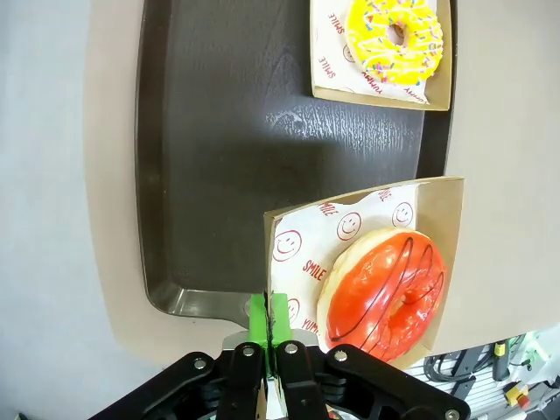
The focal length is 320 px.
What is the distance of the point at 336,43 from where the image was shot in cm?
24.9

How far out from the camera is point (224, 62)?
25.4 cm

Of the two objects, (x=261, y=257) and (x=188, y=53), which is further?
(x=261, y=257)

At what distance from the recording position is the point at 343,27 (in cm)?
24.4

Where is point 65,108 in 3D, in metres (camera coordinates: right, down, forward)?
(-0.216, -0.106, 0.256)

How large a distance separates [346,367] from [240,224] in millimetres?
226

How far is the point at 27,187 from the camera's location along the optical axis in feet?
0.911

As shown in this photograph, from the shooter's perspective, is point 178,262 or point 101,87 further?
point 178,262

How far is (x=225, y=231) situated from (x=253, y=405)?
0.782 ft

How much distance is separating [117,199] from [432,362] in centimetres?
69.9

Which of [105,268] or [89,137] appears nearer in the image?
[89,137]

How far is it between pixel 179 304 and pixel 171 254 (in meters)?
0.055

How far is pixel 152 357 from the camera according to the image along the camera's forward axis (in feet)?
1.168

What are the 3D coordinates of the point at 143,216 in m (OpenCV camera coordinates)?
(-0.124, 0.002, 0.273)

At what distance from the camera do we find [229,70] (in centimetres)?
25.7

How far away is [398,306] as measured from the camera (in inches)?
6.91

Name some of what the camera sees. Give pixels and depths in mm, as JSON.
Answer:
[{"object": "paper liner", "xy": [302, 249], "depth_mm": 157}, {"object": "red-glazed donut", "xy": [385, 293], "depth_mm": 156}]

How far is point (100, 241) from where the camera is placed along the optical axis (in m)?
0.303
